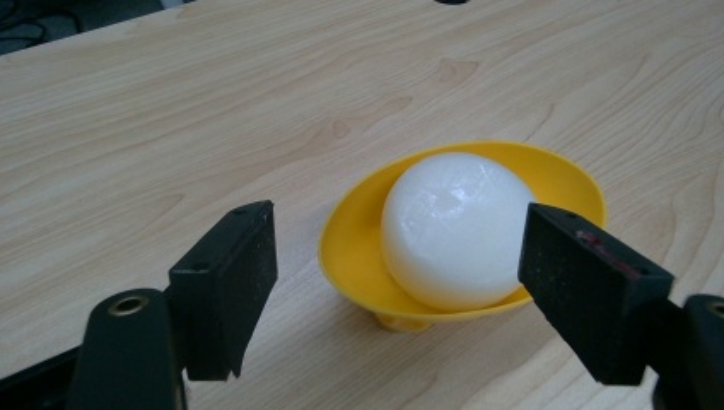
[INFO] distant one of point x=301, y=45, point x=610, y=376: point x=301, y=45
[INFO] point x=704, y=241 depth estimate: 21.8cm
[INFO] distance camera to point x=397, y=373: 17.4cm
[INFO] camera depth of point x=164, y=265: 19.4cm
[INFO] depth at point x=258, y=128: 24.2cm
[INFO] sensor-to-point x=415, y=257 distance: 14.0cm
